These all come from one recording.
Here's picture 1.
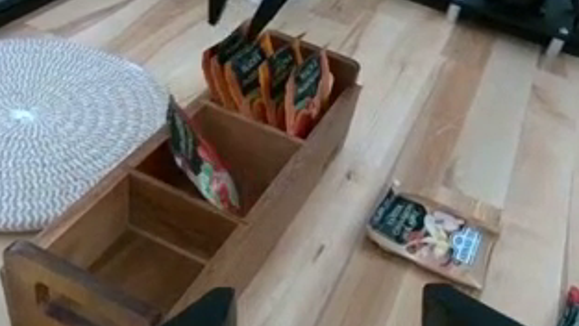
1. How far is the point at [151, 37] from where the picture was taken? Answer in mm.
513
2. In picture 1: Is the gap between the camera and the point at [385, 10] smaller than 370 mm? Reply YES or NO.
NO
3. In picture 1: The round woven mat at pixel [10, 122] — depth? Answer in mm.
380
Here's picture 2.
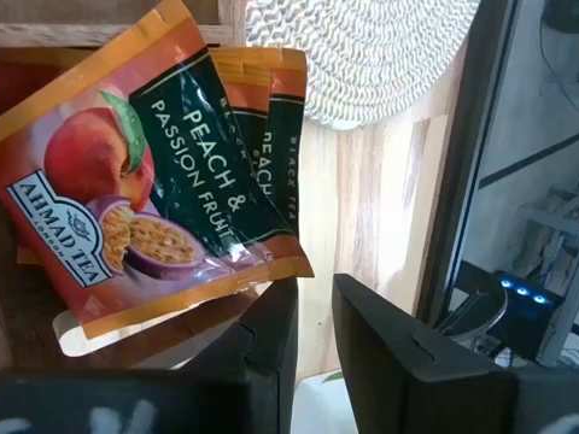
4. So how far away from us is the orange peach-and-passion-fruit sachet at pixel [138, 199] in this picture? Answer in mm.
97
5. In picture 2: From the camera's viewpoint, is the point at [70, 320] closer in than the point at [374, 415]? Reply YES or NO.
NO
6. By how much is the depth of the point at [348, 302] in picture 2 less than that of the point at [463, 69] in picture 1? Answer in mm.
488
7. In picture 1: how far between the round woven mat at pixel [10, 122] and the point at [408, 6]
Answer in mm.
446
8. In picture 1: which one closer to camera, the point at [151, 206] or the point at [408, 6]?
point at [151, 206]
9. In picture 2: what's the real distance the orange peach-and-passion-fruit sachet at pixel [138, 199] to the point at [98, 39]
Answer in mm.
37
